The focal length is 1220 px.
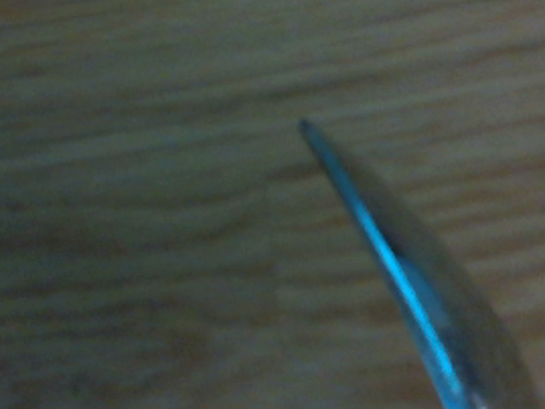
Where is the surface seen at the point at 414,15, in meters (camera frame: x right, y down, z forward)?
(0.024, -0.032, 0.208)

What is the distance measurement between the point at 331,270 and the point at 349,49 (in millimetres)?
38

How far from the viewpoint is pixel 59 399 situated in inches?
7.73

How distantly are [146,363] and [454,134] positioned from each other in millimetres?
63

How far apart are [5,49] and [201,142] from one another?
1.49 inches

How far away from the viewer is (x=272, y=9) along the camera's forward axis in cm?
20.9

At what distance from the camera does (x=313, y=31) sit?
0.208 metres

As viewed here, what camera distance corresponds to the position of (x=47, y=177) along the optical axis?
0.204m

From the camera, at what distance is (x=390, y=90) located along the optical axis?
205 mm

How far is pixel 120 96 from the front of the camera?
206mm

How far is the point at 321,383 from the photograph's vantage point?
196 millimetres

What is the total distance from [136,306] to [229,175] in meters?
0.027

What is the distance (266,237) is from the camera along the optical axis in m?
0.201

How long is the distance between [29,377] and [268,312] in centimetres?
4.0

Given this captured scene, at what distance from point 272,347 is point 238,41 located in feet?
0.170

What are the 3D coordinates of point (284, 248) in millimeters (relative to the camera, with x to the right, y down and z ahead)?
(2, 7, 201)

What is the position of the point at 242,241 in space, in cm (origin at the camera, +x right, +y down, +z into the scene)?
(-0.5, 0.6, 20.1)

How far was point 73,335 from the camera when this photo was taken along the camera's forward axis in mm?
198
